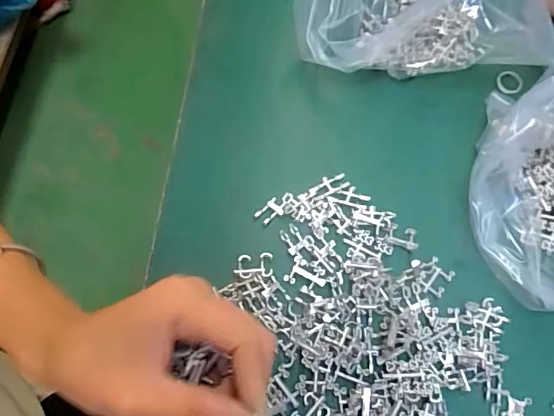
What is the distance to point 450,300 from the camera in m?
0.362

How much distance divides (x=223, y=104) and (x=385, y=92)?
145 millimetres

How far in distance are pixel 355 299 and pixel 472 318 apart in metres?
0.087

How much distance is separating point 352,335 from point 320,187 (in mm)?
120

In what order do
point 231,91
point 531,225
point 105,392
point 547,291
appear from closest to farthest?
1. point 105,392
2. point 547,291
3. point 531,225
4. point 231,91

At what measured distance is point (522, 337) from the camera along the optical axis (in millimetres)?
351

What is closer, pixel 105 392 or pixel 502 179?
pixel 105 392

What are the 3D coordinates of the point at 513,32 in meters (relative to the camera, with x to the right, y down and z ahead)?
(0.205, -0.151, 0.432)

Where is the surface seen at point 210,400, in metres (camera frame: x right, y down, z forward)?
(-0.029, 0.084, 0.203)

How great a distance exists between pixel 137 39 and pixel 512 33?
1.089m

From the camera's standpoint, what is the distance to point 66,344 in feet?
0.725

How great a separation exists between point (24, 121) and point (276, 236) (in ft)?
3.441

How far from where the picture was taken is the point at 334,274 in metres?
0.363

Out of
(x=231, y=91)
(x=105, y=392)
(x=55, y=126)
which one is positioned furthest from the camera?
(x=55, y=126)

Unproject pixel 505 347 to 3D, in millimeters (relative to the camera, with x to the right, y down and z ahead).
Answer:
(167, 103, 348)

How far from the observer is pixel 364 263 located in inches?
14.37

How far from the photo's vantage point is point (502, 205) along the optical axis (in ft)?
1.225

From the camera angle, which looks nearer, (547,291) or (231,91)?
(547,291)

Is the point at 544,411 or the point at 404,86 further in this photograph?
the point at 404,86

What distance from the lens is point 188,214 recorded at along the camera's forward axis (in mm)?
380

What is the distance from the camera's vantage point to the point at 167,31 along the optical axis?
1313mm

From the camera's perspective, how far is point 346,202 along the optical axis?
1.271 feet

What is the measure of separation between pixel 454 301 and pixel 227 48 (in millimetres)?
289
